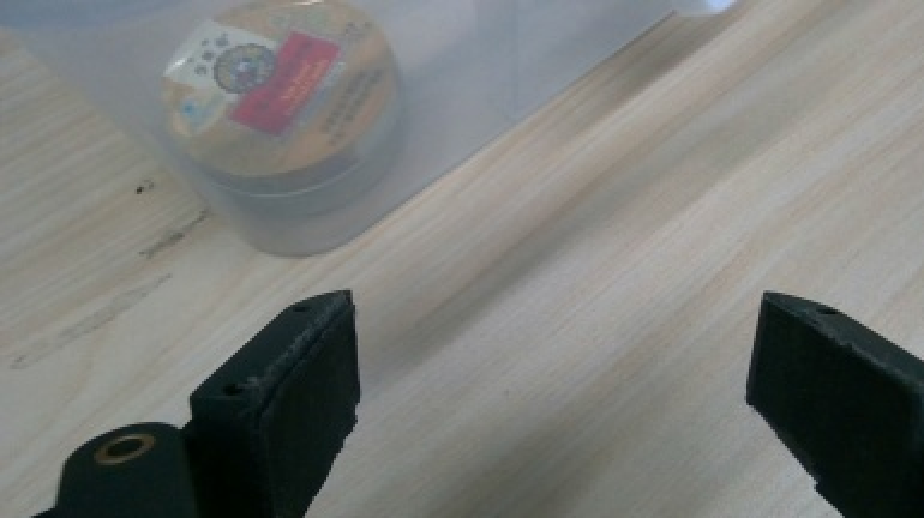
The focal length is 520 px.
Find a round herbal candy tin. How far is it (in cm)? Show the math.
Pixel: (282, 77)
Edges: (169, 127), (397, 127)
Size in the image = 397 - 169 = 228 px
Real size ≈ 6.8 cm
Depth = focal length · real size / size in the image = 520 · 6.8 / 228 = 15.5 cm
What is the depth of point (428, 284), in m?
0.16
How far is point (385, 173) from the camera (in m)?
0.17
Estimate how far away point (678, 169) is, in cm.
17.1
